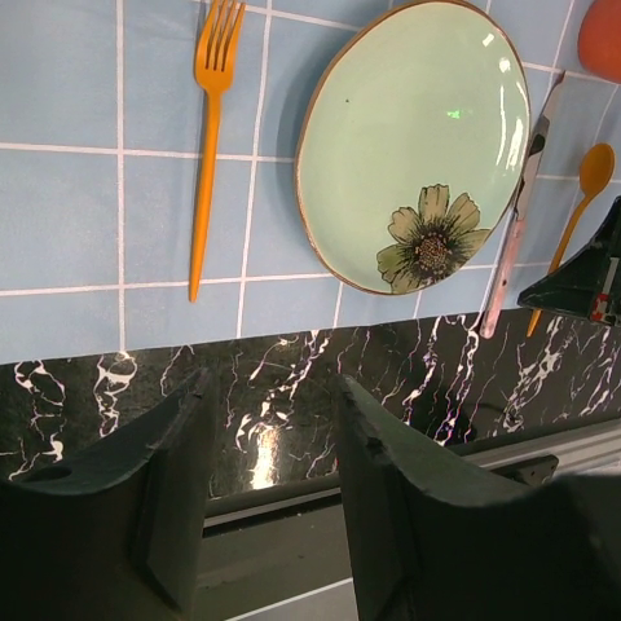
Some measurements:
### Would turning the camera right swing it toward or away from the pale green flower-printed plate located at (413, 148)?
toward

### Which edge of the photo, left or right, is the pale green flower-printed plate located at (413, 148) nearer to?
right

